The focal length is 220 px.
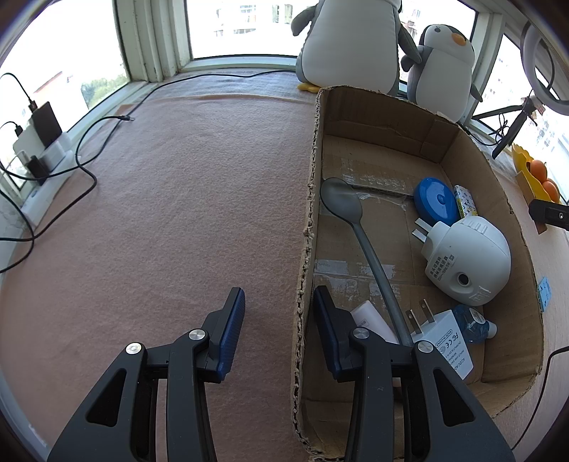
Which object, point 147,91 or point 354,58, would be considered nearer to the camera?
point 354,58

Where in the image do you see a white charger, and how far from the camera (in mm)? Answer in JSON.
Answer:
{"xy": [448, 338], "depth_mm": 88}

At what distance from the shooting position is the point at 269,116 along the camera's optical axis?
244 millimetres

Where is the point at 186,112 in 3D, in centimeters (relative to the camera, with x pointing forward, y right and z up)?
(25.5, -13.3, 17.6)

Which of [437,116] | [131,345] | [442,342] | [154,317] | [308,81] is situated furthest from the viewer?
[308,81]

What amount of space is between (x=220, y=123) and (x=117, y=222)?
16.4 centimetres

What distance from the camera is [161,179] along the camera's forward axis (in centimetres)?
18.4

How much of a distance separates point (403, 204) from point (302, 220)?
93mm

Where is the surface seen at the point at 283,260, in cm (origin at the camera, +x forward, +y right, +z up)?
(14.5, 0.2, -1.6)

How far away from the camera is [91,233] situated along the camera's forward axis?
0.150 m

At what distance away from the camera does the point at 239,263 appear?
143mm

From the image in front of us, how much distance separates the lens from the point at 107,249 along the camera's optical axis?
0.470 feet

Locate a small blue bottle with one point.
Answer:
[473,323]

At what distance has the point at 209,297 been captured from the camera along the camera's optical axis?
130 millimetres

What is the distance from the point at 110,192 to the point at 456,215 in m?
0.338

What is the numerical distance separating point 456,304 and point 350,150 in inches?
6.73

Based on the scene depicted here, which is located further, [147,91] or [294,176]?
[147,91]

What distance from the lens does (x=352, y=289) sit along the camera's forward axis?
13.1 centimetres

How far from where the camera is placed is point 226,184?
0.180m
